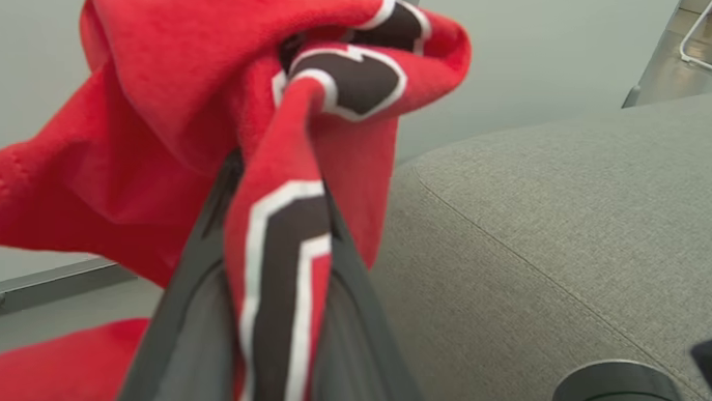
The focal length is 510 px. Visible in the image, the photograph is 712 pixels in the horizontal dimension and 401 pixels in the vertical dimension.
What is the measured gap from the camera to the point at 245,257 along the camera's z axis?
0.222ft

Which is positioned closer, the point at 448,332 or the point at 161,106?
the point at 161,106

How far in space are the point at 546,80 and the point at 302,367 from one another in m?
1.199

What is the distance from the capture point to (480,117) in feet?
3.522

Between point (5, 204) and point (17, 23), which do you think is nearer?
point (5, 204)

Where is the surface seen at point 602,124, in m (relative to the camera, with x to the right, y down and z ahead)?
(0.318, -0.102, 0.722)

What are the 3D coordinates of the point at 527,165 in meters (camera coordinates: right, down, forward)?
(0.178, -0.040, 0.578)

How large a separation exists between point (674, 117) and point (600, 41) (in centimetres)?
48.8

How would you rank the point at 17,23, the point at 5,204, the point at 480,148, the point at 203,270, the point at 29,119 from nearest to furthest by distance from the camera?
the point at 203,270
the point at 5,204
the point at 17,23
the point at 29,119
the point at 480,148

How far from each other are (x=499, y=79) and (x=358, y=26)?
3.269 feet

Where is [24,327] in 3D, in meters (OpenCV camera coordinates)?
(-0.434, 0.174, 0.624)

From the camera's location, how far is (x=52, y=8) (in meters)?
0.447

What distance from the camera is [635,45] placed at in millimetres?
1324

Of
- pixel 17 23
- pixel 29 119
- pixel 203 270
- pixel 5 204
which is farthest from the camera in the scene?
pixel 29 119

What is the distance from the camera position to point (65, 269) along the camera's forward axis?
63.1 centimetres

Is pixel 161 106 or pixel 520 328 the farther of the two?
pixel 520 328

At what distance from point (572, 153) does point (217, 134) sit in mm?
592

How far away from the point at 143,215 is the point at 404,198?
0.455 metres

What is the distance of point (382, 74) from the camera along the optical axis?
9.5 centimetres

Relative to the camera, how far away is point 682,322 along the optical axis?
1.421ft

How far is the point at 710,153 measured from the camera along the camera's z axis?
690mm

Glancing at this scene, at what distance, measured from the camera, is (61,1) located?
17.64 inches

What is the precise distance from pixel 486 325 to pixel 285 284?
441mm
